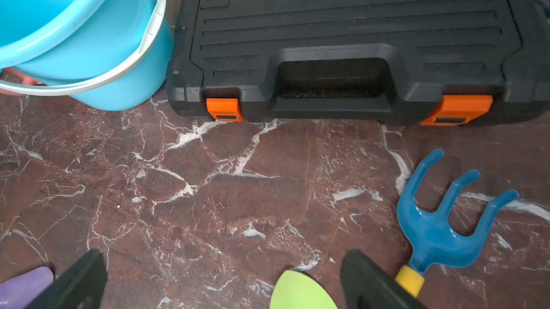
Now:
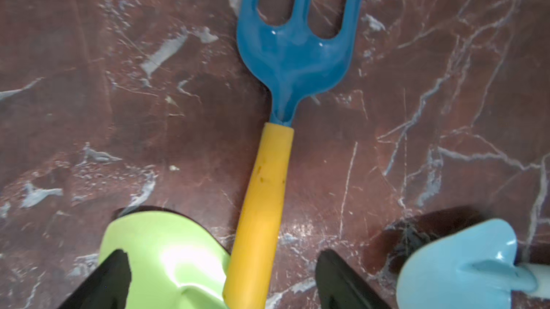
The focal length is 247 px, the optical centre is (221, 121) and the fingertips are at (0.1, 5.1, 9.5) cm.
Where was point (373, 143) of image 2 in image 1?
out of view
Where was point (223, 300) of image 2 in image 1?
out of view
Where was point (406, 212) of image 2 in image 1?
out of view
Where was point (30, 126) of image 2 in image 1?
[264, 196]
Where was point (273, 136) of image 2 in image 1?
[408, 275]
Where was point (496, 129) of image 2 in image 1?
out of view
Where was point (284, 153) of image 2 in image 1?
[414, 292]
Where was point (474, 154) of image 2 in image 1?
out of view
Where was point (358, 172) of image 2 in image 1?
out of view
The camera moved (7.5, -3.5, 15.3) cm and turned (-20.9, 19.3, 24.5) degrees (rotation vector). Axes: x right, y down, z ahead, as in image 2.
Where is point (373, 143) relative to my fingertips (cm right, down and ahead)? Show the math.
Same point in image 1: out of view, so can't triangulate
Depth by eye ≈ 16.2 cm
Right of the camera = (x − centre x) × depth / focal length = (373 − 221) × 16.2 / 247 = 10.0 cm
Down from the camera = (y − centre y) × depth / focal length = (143 − 121) × 16.2 / 247 = 1.4 cm
Offset = (right, down, depth) − fingertips = (10.0, 1.4, 16.2) − (0.1, 5.1, 9.5) = (9.9, -3.7, 6.7) cm
If I closed now, would that point be between the fingertips? no
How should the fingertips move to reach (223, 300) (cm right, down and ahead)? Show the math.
Same point in image 1: out of view, so can't triangulate
Depth by eye ≈ 15.5 cm
Right of the camera ≈ 0.1 cm
Down from the camera ≈ 10.5 cm
Offset = (right, down, depth) − fingertips = (0.1, 10.5, 15.5) − (0.1, 5.1, 9.5) = (0.0, 5.4, 6.0) cm
If I closed now, would that point be between the fingertips? no
